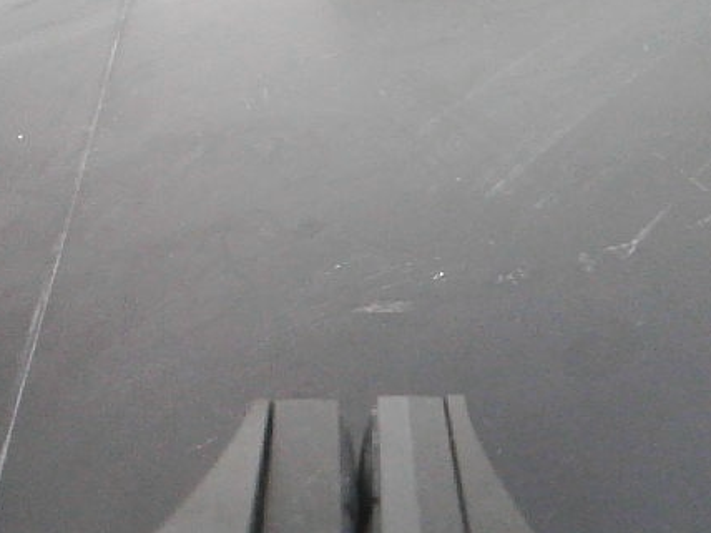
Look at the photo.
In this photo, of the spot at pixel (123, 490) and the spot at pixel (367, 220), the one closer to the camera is the spot at pixel (123, 490).
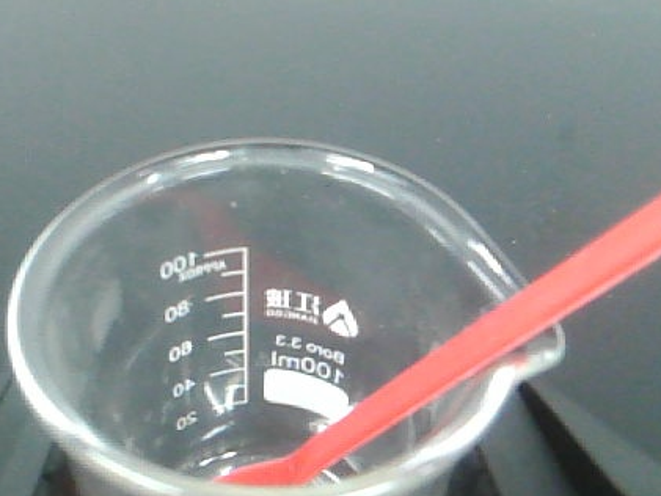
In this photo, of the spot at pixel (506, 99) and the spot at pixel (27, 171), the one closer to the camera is the spot at pixel (27, 171).
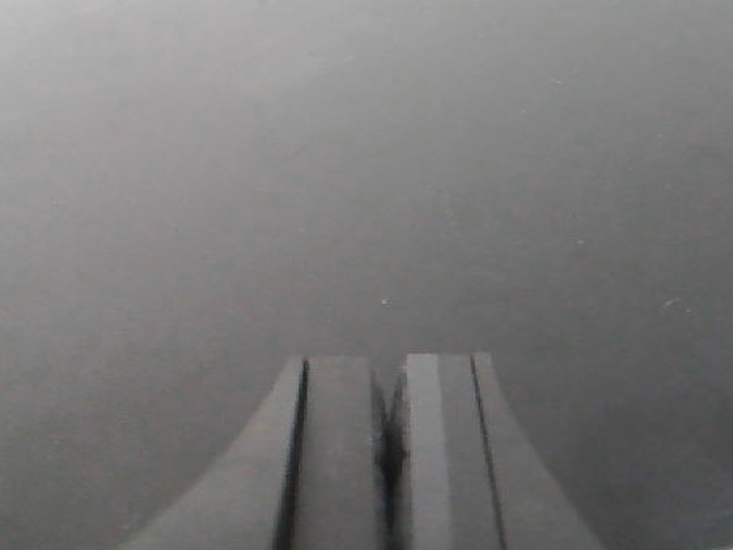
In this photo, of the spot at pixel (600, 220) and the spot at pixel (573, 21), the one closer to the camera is the spot at pixel (600, 220).
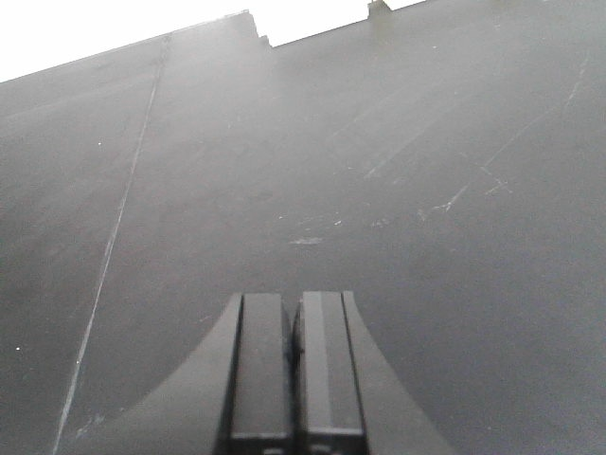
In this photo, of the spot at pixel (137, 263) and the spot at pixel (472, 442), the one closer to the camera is the spot at pixel (472, 442).
